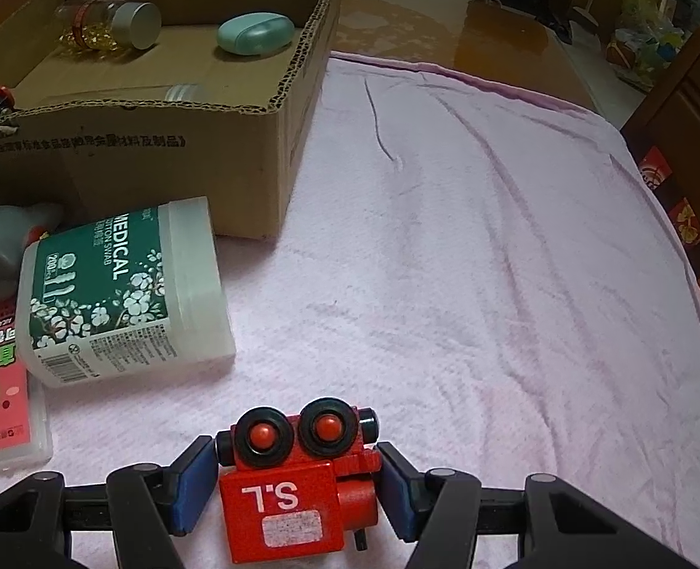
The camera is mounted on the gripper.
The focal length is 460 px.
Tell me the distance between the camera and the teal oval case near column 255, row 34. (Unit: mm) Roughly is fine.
About 292 mm
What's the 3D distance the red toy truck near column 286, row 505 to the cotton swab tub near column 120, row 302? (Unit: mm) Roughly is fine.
About 90 mm
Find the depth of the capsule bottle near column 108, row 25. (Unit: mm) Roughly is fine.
About 278 mm
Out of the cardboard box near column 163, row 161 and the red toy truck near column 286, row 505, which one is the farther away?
The cardboard box
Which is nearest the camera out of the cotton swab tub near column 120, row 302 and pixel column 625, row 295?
The cotton swab tub near column 120, row 302
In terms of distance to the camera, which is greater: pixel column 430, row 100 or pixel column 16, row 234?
Pixel column 430, row 100
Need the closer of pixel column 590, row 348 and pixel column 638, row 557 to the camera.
Pixel column 638, row 557
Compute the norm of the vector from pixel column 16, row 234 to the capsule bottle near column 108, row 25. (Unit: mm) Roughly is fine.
About 217 mm
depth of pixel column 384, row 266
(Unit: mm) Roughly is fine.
About 222 mm
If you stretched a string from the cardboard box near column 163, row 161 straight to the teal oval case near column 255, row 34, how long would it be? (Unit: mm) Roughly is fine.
About 177 mm
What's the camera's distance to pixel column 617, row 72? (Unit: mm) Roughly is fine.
About 2516 mm
